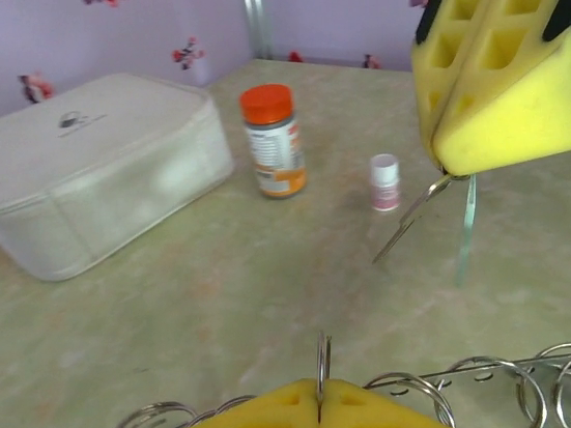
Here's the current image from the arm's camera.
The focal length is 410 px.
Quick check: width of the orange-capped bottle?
49 millimetres
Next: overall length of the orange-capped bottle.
115 millimetres
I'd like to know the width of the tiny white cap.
26 millimetres
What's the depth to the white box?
372 millimetres
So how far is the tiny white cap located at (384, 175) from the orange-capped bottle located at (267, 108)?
127 millimetres
